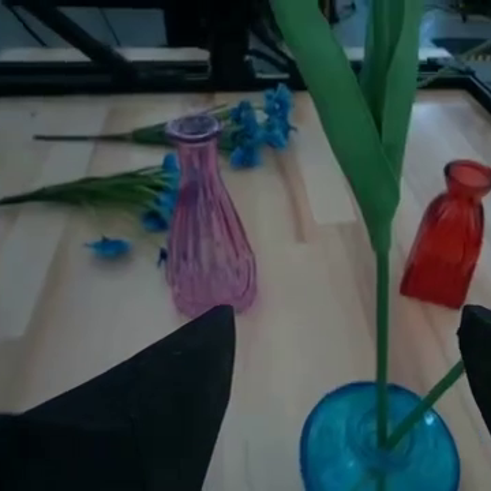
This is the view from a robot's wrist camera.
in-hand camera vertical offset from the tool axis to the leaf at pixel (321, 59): Up 62 millimetres
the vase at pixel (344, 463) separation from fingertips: 102 millimetres
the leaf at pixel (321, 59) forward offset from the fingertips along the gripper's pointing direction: 38 millimetres
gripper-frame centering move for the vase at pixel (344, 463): Right 3 millimetres; down 92 millimetres
